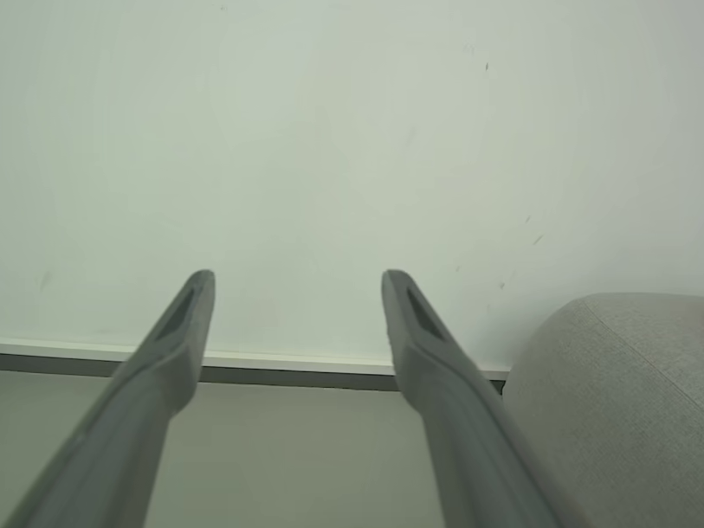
In the actual world, point (101, 345) is how far from point (618, 152)? Tell me briefly.
As the crow flies, point (101, 345) to point (618, 152) is 35.4 inches.
distance camera point (618, 152)
Tell me briefly.
Looking through the camera, point (618, 152) is about 27.4 inches away.
what is distance of point (74, 278) to the camera
Tell me briefly.
From where the picture was taken, point (74, 278) is about 24.1 inches away.
Order point (640, 334) and point (542, 165) by distance to the camera: which is closest? Tell me briefly.
Between point (640, 334) and point (542, 165), the one more in the foreground is point (640, 334).
Check whether point (101, 345) lies at a greater depth than point (543, 280).
No.
What depth does the camera see point (622, 166) at? Tell me briefly.
Point (622, 166) has a depth from the camera of 27.9 inches.
